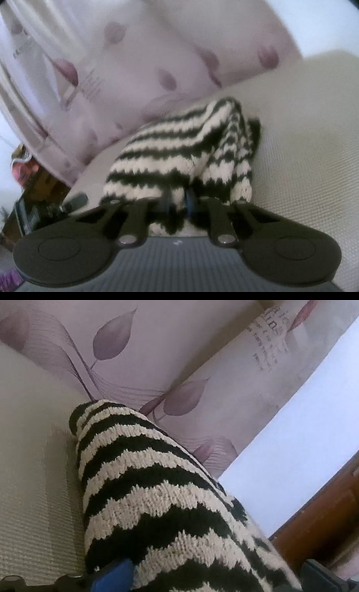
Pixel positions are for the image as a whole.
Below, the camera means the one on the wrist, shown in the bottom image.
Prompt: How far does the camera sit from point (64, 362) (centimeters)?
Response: Looks like 39.5 centimeters.

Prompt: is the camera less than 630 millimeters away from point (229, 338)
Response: Yes.

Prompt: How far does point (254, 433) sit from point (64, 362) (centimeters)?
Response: Roughly 41.0 centimeters in a straight line.

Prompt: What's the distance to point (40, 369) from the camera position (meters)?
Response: Estimated at 0.374 meters.

